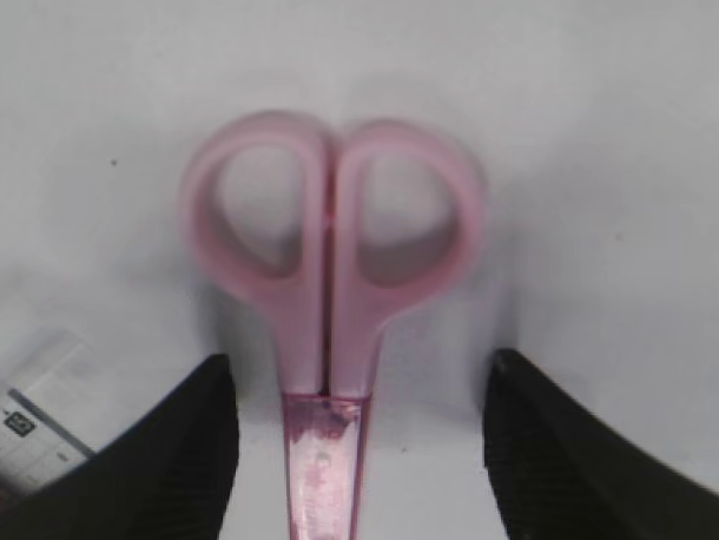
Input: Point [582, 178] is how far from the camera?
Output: Around 10 centimeters
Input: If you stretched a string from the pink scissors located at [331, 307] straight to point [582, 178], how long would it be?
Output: Around 5 centimeters
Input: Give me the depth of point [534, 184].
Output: Around 10 centimeters
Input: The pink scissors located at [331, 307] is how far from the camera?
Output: Around 11 centimeters
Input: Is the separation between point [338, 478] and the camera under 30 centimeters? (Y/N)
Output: Y
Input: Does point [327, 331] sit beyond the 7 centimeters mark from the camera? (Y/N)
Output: Y
